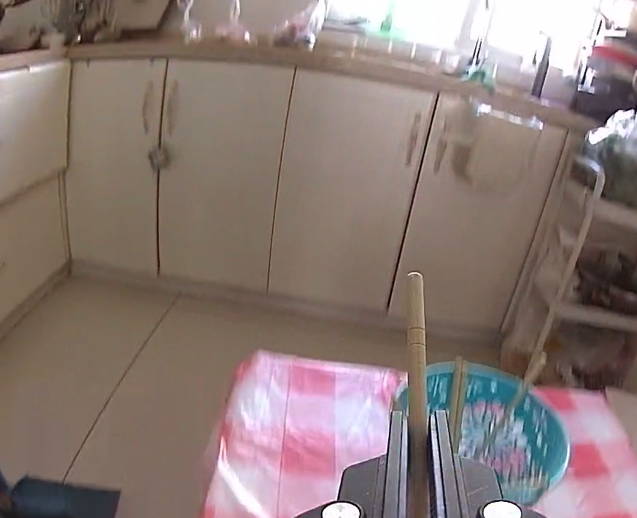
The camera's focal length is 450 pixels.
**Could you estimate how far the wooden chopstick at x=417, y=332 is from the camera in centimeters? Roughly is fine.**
Relative to the camera, the wooden chopstick at x=417, y=332 sits at a depth of 14cm.

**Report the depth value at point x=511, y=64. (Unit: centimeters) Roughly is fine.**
The distance from the camera to point x=511, y=64 is 151cm.

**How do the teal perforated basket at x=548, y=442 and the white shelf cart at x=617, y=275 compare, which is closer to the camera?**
Out of the teal perforated basket at x=548, y=442 and the white shelf cart at x=617, y=275, closest to the camera is the teal perforated basket.

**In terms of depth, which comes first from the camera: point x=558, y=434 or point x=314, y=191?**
Comparing point x=558, y=434 with point x=314, y=191, the nearer to the camera is point x=558, y=434.

